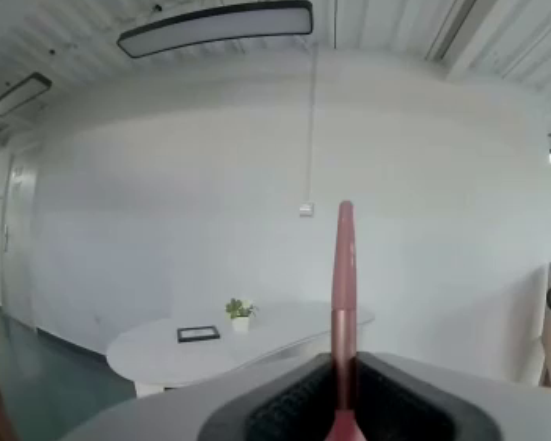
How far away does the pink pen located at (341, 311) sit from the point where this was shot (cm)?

10.2 centimetres.

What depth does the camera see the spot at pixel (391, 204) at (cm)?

139.7 centimetres.

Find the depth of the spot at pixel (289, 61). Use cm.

169.6 centimetres.

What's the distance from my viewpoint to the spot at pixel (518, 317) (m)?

1.069 metres.

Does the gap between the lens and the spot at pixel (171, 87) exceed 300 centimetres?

No.

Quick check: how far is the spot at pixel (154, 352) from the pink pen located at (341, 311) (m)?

0.844 metres.

